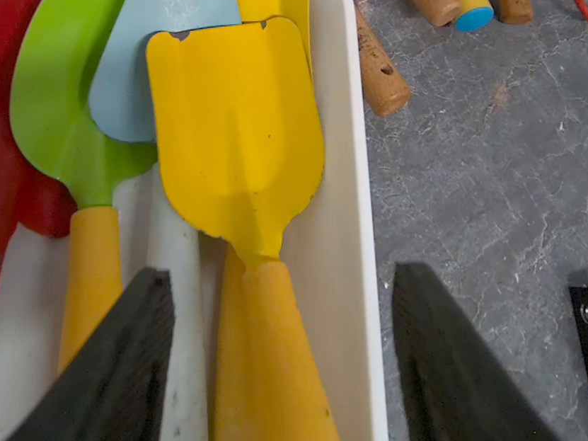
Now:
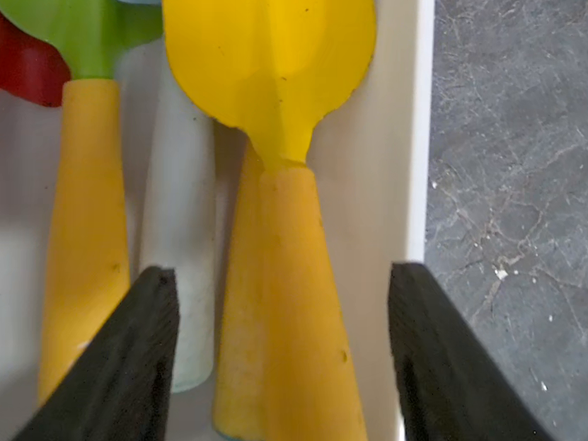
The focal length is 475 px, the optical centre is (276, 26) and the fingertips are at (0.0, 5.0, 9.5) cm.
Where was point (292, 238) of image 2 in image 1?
[275, 320]
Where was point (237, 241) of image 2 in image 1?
[224, 345]
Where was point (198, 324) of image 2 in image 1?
[193, 427]
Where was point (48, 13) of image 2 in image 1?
[62, 155]
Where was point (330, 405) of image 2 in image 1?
out of view
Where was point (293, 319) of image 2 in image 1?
[280, 387]
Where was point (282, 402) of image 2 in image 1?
out of view
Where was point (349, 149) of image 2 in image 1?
[312, 247]
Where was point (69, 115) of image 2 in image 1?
[78, 238]
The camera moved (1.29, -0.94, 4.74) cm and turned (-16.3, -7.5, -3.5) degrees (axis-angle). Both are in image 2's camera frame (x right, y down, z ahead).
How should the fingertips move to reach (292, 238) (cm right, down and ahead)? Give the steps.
In image 1: (275, 320)
Lens distortion: small, but non-square pixels can throw off triangulation
Depth by eye ≈ 12.9 cm
Right of the camera ≈ 0.5 cm
Down from the camera ≈ 5.4 cm
Offset = (right, down, depth) − fingertips = (0.5, 5.4, 12.9) − (0.0, 5.0, 9.5) = (0.5, 0.4, 3.4) cm
Between the fingers? no
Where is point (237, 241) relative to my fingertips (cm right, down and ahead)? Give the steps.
In image 1: (224, 345)
Lens distortion: small, but non-square pixels can throw off triangulation
Depth by eye ≈ 15.7 cm
Right of the camera ≈ -1.3 cm
Down from the camera ≈ 6.7 cm
Offset = (right, down, depth) − fingertips = (-1.3, 6.7, 15.7) − (0.0, 5.0, 9.5) = (-1.3, 1.7, 6.2) cm
Between the fingers? no
